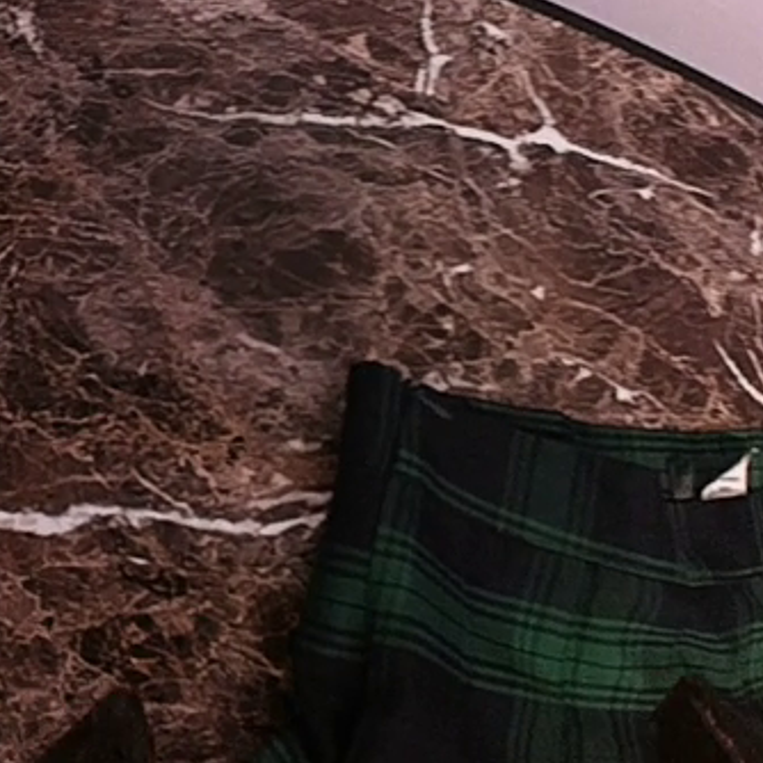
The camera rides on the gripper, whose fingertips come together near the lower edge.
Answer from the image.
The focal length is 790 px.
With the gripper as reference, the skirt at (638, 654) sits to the right.
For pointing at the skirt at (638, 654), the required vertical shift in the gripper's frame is down.
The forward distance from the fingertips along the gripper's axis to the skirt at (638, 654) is 13.8cm.
